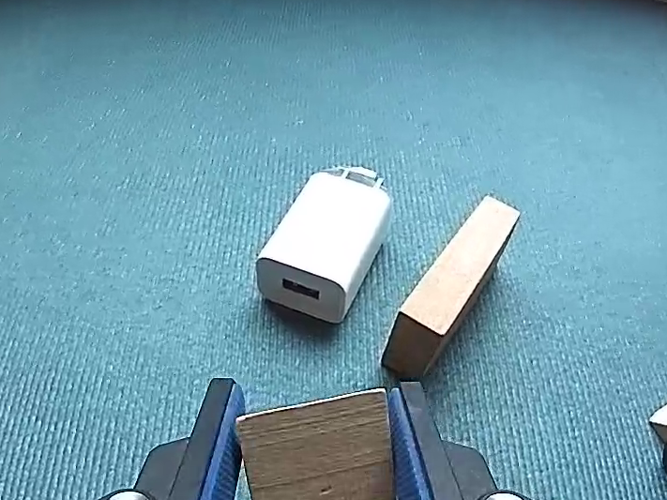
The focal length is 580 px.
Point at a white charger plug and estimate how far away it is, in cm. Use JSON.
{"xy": [318, 256], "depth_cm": 16.9}
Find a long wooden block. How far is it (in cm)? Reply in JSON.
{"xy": [432, 311], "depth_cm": 14.9}
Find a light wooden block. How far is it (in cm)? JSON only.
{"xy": [318, 463], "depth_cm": 10.7}
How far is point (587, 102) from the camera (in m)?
0.281
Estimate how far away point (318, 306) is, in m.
0.173
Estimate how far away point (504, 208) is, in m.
0.178
